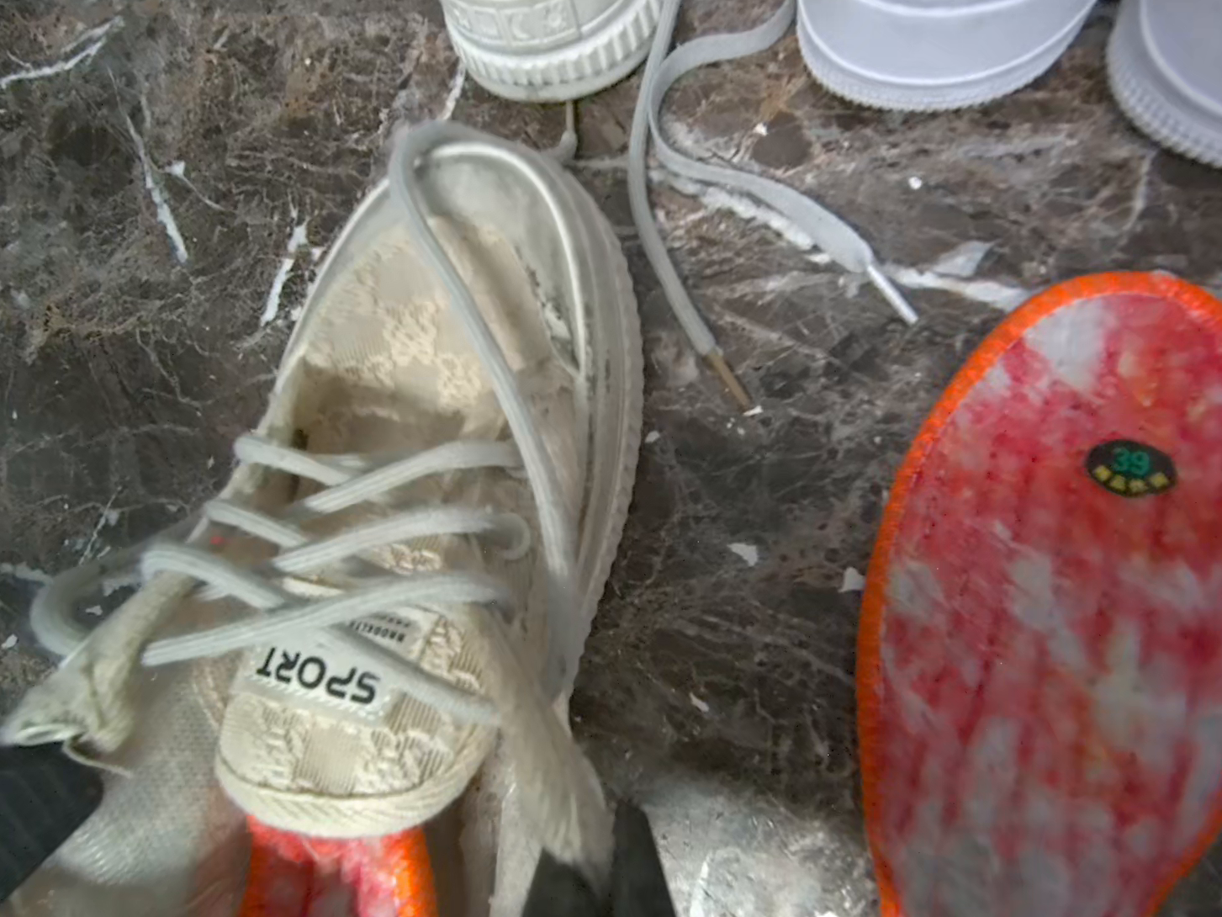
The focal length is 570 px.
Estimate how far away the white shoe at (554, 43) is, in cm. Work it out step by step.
Actual size ≈ 6.2 cm
Edge pixels: (452, 43), (649, 43)
Apparent size = 649 − 452 = 197 px
Depth = focal length × actual size ÷ apparent size = 570 × 6.2 ÷ 197 = 17.9 cm
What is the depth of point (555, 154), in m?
0.187
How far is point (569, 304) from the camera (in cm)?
13.2
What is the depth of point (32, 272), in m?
0.261
